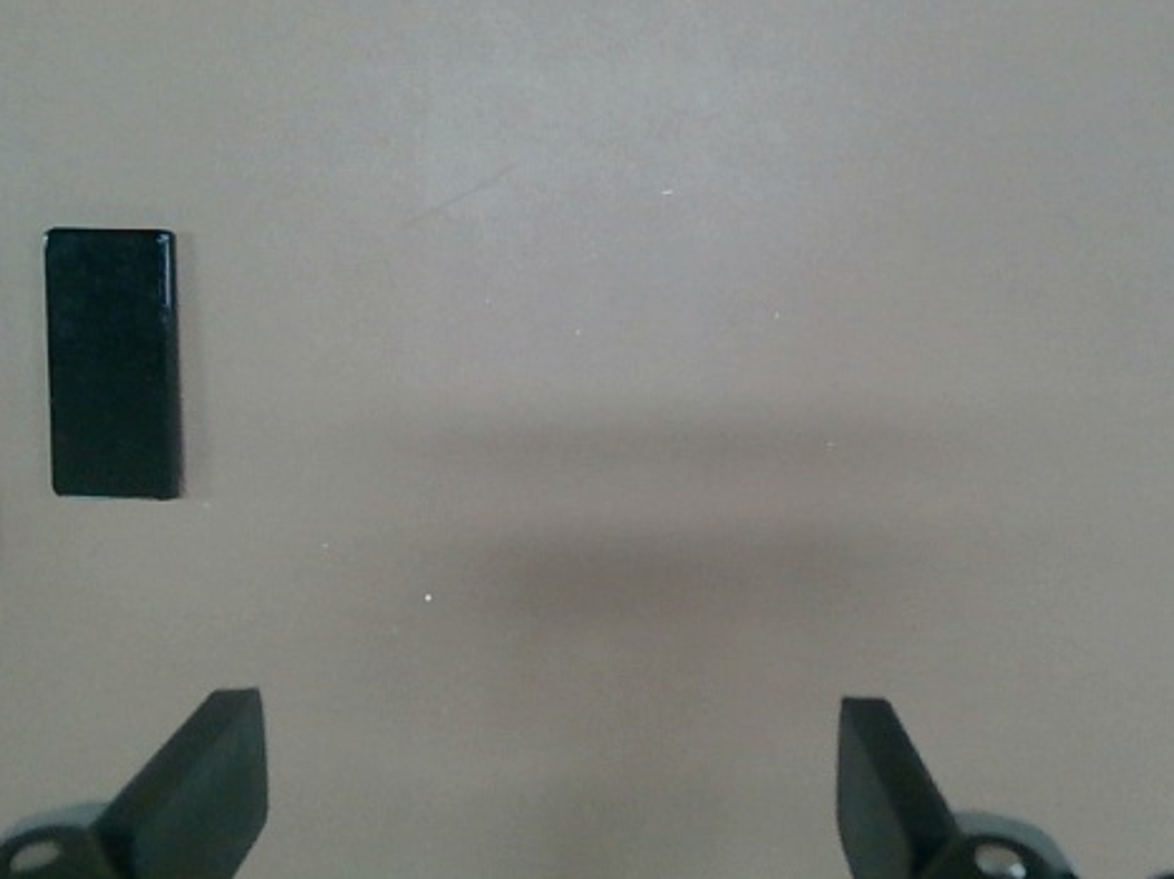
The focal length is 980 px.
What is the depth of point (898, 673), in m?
0.592
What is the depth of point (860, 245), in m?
0.562
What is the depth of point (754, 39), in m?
0.547
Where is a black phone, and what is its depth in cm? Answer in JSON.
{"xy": [107, 278], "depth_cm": 55.4}
